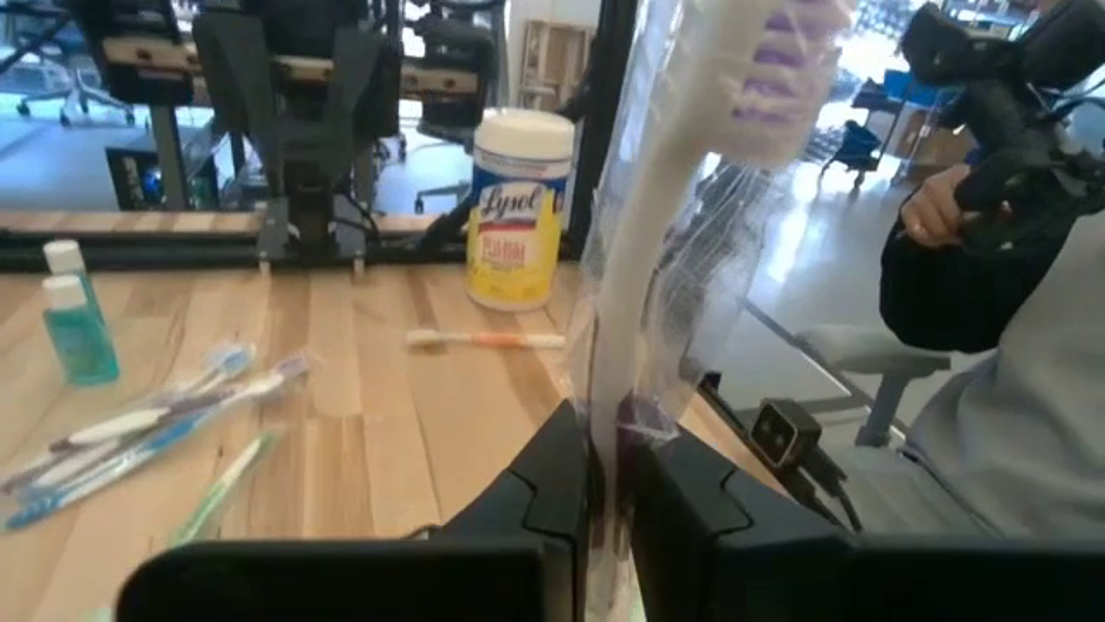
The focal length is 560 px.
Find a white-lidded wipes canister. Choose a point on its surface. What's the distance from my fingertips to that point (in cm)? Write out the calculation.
Where the fingertips would meet: at (608, 414), depth ≈ 11.0 cm
White-lidded wipes canister: at (524, 137), depth ≈ 56.4 cm
Forward = object depth - fingertip depth = 56.4 - 11.0 = 45.4 cm
Right of the fingertips ≈ -4.2 cm
Down from the fingertips ≈ -20.0 cm
Distance = sqrt(forward^2 + right^2 + down^2) = sqrt(45.4^2 + (-4.2)^2 + (-20.0)^2) = 49.8 cm
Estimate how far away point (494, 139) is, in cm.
57.1
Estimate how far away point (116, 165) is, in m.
2.18
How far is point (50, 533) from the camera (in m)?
0.34
